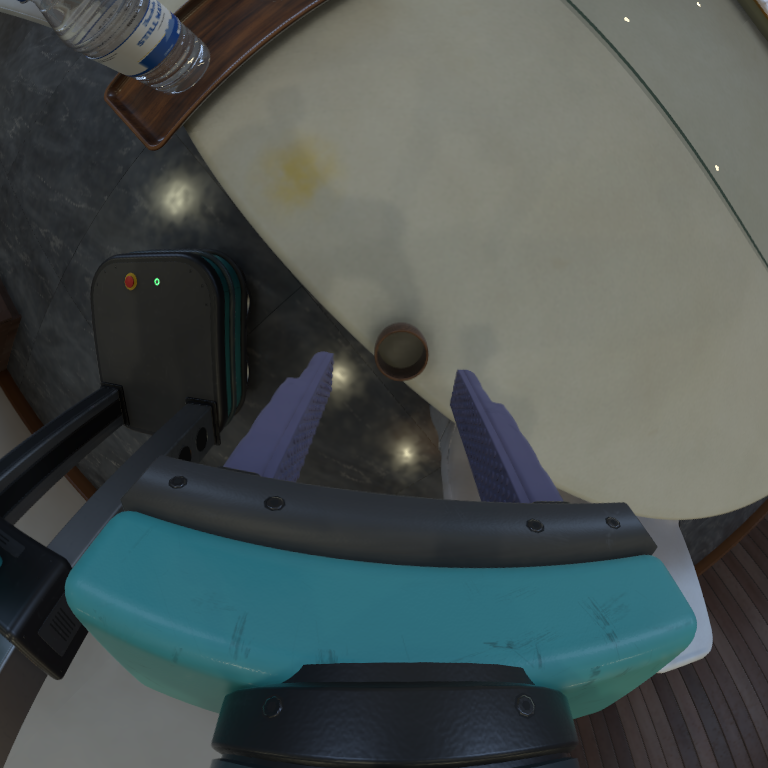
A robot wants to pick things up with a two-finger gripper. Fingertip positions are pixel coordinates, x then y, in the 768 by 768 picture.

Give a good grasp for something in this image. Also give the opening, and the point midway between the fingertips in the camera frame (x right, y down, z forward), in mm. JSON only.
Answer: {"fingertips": [[363, 351], [438, 344]], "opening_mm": 66, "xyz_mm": [15, -31, 305]}

